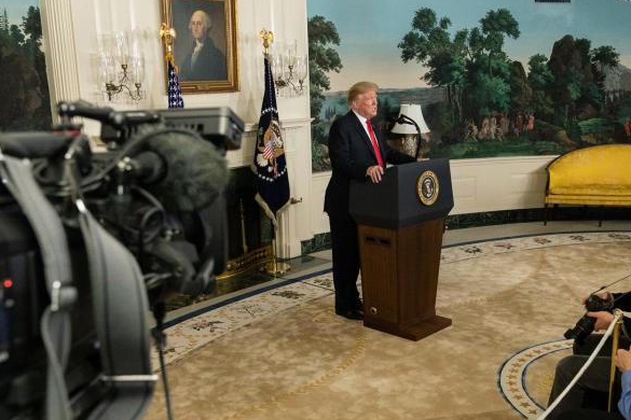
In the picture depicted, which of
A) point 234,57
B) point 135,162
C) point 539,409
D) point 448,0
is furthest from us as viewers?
point 448,0

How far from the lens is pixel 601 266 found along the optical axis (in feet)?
24.0

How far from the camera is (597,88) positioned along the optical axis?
9.87 metres

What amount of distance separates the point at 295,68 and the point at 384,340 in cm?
349

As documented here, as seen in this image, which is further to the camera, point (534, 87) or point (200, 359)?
point (534, 87)

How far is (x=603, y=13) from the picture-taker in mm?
9747

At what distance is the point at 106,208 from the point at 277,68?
20.8 ft

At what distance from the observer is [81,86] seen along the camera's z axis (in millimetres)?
5741

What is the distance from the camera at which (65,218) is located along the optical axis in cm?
117

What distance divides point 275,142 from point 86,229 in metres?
5.98

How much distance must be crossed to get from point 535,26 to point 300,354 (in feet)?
22.1

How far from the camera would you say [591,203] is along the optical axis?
932cm

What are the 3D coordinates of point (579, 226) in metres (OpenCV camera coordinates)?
(3.65, 0.23, 9.36)

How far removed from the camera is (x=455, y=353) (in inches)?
197

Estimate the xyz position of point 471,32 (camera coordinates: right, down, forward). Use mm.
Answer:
(2128, -2399, 9430)

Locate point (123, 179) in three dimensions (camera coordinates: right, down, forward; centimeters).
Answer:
(-36, -6, 131)

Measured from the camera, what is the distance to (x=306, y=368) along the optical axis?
4.83 meters

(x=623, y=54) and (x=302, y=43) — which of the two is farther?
(x=623, y=54)

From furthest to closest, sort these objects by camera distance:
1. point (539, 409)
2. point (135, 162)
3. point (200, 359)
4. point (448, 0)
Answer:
point (448, 0) → point (200, 359) → point (539, 409) → point (135, 162)

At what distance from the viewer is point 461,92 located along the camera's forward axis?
9.42 m

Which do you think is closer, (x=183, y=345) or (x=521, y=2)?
(x=183, y=345)

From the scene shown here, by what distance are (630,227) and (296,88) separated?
5013 mm

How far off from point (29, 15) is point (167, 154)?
458 centimetres
